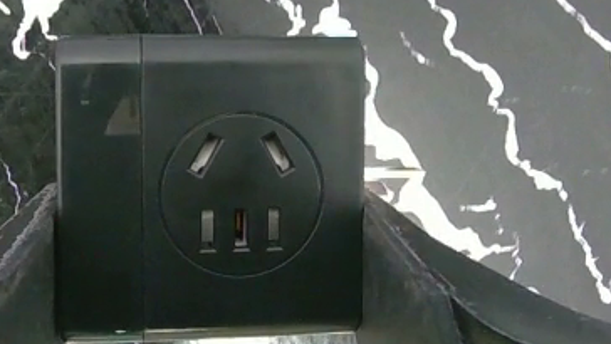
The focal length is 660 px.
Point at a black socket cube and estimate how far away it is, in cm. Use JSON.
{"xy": [212, 148], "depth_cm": 12.4}
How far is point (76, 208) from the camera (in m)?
0.123
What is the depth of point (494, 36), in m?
0.201
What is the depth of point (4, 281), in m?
0.093
